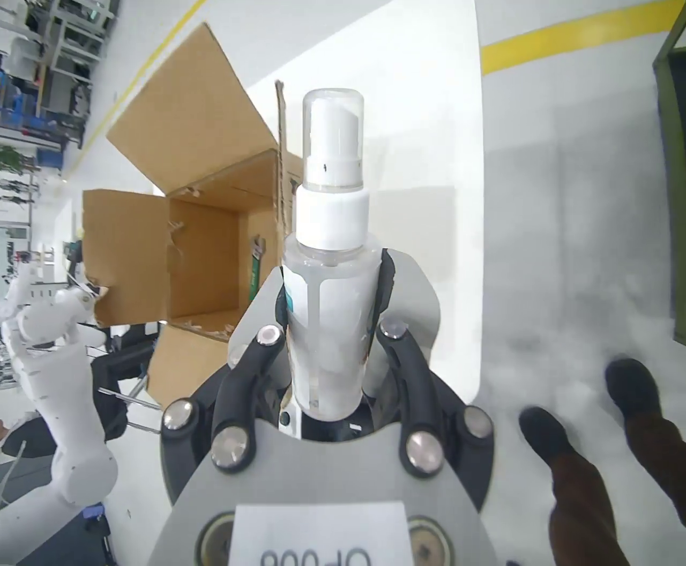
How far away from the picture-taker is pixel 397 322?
8.7cm

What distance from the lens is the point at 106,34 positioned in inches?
127.58

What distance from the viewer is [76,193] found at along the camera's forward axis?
3935 millimetres

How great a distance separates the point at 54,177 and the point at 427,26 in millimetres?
6341

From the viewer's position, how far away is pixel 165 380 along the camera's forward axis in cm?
39.8

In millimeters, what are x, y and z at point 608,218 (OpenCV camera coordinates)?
(753, -146, 640)

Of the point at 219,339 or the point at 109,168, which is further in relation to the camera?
the point at 109,168

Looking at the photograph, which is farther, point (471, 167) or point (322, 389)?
point (471, 167)

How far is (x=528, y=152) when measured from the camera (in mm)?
740

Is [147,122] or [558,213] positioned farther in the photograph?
[558,213]

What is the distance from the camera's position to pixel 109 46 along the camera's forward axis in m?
3.131

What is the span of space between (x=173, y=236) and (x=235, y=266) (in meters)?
0.143

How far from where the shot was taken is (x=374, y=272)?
0.100 metres

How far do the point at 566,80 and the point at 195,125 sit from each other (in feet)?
3.279

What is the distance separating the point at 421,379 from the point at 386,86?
0.427 meters

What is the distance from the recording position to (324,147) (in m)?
0.081

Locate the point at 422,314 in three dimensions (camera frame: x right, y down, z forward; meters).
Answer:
(0.032, 0.016, 0.094)
